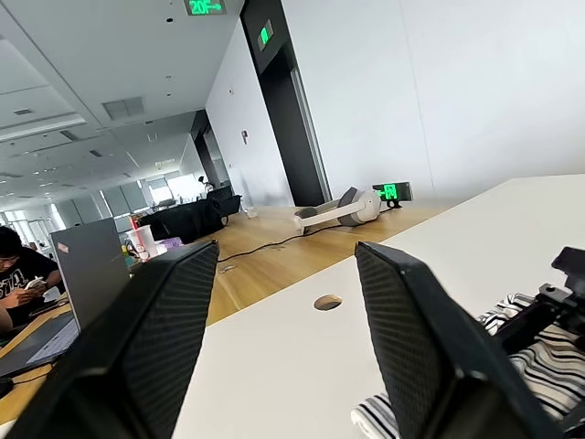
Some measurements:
Q: Please compute the straight-line distance between the surface at (40, 325) and the surface at (463, 237). I need it in centimetres.
A: 109.6 centimeters
Q: Please compute the straight-line distance between the surface at (398, 322) and the surface at (148, 253). I need it in centimetres.
A: 111.2 centimeters
Q: Please compute the straight-line distance between the surface at (58, 242) and the surface at (169, 299). I need it in centimetres.
A: 61.1 centimeters
Q: Which of the surface at (40, 325) or the surface at (148, 253) is the shorter distance from the camera?
A: the surface at (40, 325)
Q: Estimate the distance between the camera and the surface at (398, 322). I need it in centimetres.
A: 6.9 centimeters
